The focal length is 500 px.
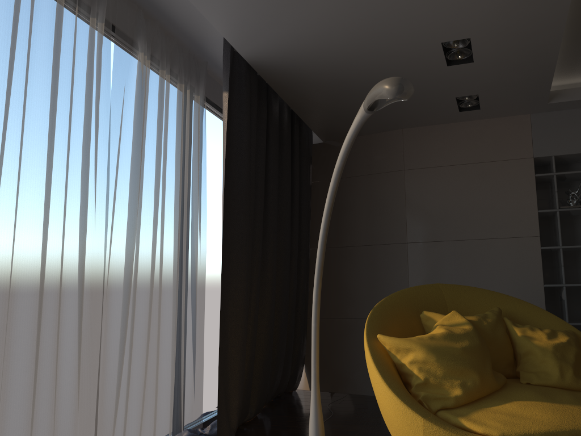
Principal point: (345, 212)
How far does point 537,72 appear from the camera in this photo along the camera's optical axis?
361 cm

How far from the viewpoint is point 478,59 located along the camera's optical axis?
338 centimetres

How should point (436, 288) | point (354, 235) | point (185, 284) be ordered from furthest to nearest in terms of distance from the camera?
1. point (354, 235)
2. point (185, 284)
3. point (436, 288)

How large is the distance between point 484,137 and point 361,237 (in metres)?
1.49

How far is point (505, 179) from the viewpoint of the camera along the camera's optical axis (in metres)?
4.46

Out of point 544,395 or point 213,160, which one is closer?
point 544,395

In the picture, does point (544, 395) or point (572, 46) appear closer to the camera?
point (544, 395)

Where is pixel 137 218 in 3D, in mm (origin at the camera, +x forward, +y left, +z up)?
(2806, 1172, -33)

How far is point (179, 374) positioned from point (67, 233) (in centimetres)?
131

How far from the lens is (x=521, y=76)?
3.68 meters

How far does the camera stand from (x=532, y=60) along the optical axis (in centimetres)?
341

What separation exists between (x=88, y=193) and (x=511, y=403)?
2.27m

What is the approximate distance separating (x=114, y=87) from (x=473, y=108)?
9.48ft

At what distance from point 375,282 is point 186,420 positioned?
208cm

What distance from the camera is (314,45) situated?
3.15 m

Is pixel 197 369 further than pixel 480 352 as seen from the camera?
Yes

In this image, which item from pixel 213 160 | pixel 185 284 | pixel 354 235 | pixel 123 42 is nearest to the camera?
pixel 123 42

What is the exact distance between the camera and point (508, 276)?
171 inches

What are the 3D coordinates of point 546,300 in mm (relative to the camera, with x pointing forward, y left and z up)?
(4551, -1829, -798)

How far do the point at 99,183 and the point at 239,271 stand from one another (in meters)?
1.08

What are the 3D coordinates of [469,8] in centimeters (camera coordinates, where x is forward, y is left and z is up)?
(277, -69, 113)

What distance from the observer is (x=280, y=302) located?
13.9ft

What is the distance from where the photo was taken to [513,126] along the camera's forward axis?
450cm
